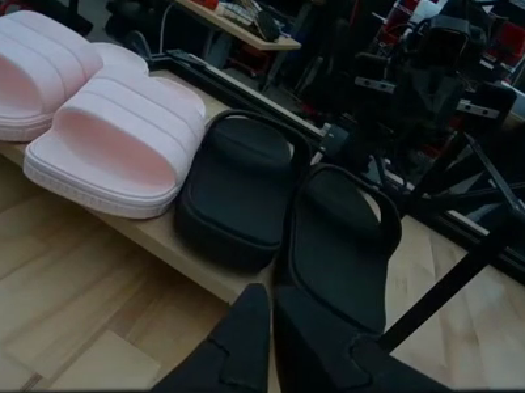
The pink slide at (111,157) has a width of 97 mm.
